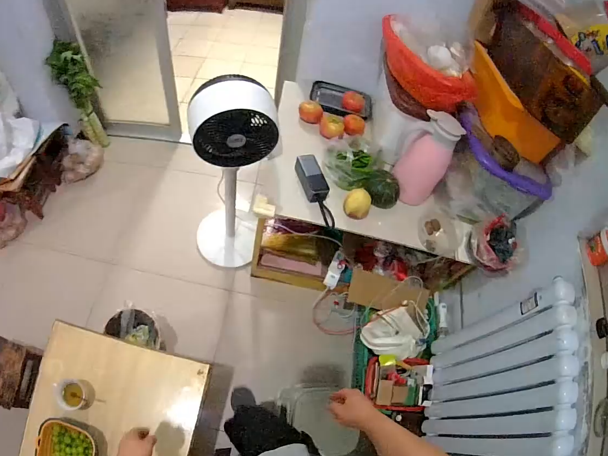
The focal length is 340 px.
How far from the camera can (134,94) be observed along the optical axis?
149.0cm

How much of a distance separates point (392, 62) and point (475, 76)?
0.241 metres

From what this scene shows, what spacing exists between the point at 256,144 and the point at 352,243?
58.1 cm

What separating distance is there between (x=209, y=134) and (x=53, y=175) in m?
1.255

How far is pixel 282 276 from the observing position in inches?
56.82

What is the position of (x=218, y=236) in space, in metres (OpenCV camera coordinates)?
(-0.387, 0.037, 1.488)

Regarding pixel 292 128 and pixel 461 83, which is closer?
pixel 461 83

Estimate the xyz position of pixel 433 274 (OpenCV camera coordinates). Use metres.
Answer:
(0.514, 0.167, 1.240)

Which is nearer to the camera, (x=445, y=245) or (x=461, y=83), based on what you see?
(x=461, y=83)

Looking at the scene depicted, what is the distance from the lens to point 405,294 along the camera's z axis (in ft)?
4.178

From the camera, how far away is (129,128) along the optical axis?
5.454 ft

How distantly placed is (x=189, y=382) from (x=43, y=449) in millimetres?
459

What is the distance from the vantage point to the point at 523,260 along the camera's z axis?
37.87 inches

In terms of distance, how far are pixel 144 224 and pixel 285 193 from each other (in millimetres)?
904

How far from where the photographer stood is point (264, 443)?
38.25 inches

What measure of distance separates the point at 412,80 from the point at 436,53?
10.9cm

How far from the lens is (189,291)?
53.66 inches

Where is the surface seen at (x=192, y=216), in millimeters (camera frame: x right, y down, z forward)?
(-517, -56, 1521)

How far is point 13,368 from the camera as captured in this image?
0.827 meters

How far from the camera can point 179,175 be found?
5.239ft
